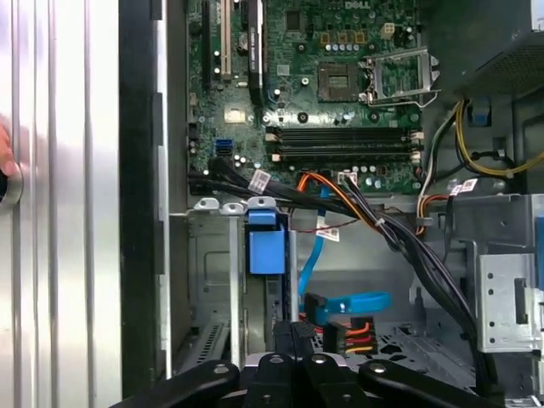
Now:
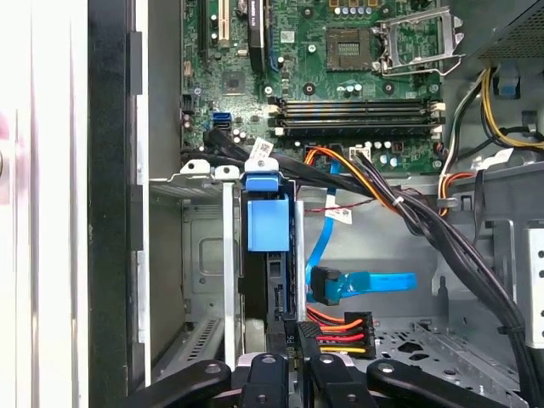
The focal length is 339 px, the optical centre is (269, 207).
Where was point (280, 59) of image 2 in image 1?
[277, 91]
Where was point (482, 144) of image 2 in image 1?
[456, 167]
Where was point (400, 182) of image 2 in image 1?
[384, 201]
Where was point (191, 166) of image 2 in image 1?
[203, 203]
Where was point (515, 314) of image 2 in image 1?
[473, 323]
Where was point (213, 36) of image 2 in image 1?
[216, 70]
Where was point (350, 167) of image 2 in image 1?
[338, 192]
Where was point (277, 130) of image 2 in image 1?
[274, 156]
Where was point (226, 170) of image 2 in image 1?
[232, 207]
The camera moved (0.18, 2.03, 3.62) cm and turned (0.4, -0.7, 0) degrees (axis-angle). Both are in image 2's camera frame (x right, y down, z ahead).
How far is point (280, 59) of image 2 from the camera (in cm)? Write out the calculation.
In image 1: (277, 91)
Lens distortion: small
With the camera's turn undone = (277, 91) rotated by (-0.4, 0.7, 0) degrees = (281, 94)
Parallax in y = 94 − 59 = 35 px
Pixels from centre = 94 − 207 = -113 px
Depth = (focal length × move down − pixels from centre × move ahead) / parallax = (339 × 2.03 − (-113) × 3.62) / 35 = (688.17 − (-409.06)) / 35 = 1097.23 / 35 = 31.3 cm
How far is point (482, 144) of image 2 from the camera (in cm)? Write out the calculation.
In image 1: (456, 167)
Lens distortion: small
With the camera's turn undone = (456, 167) rotated by (-0.4, 0.7, 0) degrees = (461, 169)
Parallax in y = 169 − 144 = 25 px
Pixels from centre = 169 − 207 = -38 px
Depth = (focal length × move down − pixels from centre × move ahead) / parallax = (339 × 2.03 − (-38) × 3.62) / 25 = (688.17 − (-137.56)) / 25 = 825.73 / 25 = 33.0 cm
